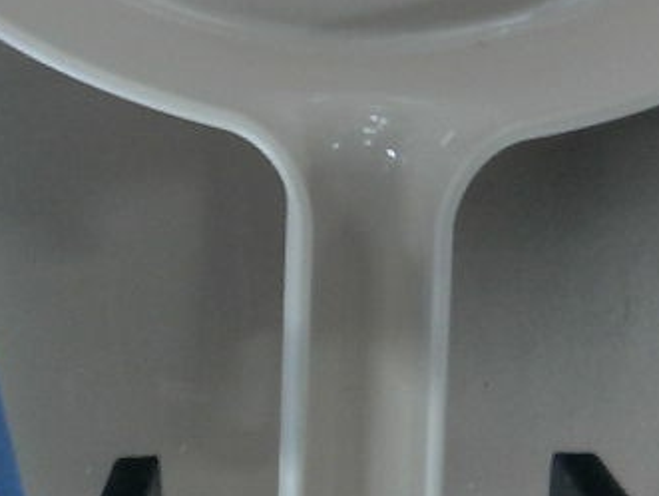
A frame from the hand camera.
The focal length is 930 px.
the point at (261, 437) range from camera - 10 inches
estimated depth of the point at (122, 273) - 9 inches
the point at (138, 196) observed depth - 9 inches
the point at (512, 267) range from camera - 10 inches
